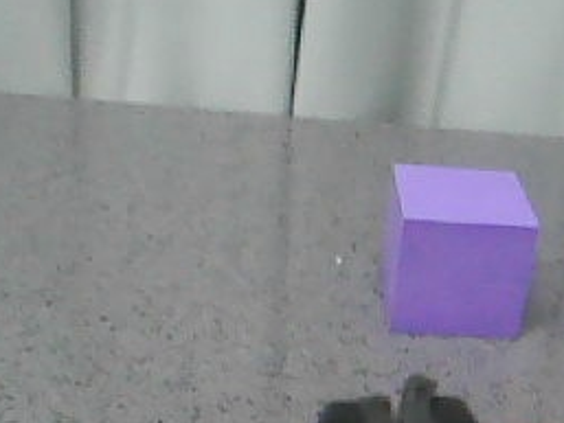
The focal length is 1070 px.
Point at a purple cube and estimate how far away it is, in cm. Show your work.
Pixel: (461, 224)
Opposite edges: (454, 334), (466, 170)
Size in pixels = sqrt((466 - 454)**2 + (334 - 170)**2) = 164 px
Real size ~ 8.0 cm
Depth = focal length * real size / size in pixels = 1070 * 8.0 / 164 = 52.2 cm
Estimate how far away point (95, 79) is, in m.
0.718
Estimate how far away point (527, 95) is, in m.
0.726
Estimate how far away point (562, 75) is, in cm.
71.8
